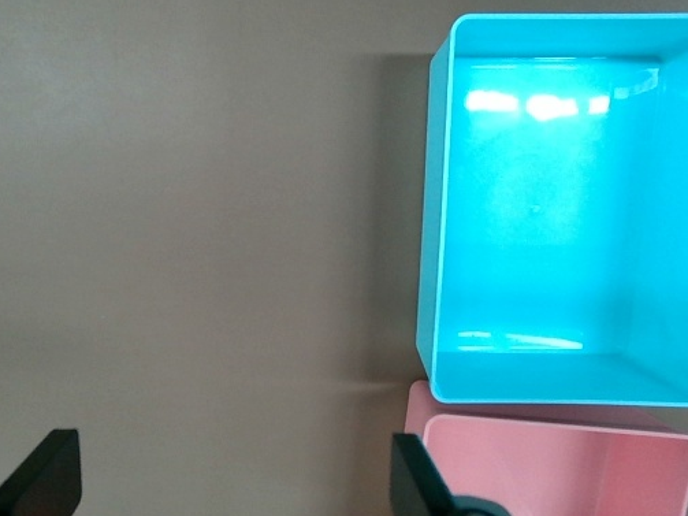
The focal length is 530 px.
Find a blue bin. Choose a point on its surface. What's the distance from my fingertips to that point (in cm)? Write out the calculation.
Where the fingertips would meet: at (240, 444), depth ≈ 16.4 cm
Blue bin: at (565, 286), depth ≈ 54.0 cm
Ahead = object depth - fingertip depth = 54.0 - 16.4 = 37.6 cm
Right of the fingertips ≈ 30.8 cm
Down from the fingertips ≈ -2.3 cm
Total distance = √(ahead² + right² + down²) = √(37.6² + 30.8² + (-2.3)²) = 48.7 cm
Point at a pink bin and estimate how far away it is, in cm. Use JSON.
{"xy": [607, 468], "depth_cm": 56.4}
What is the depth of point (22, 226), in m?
0.542
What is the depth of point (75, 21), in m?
0.509
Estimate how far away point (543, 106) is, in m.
0.512
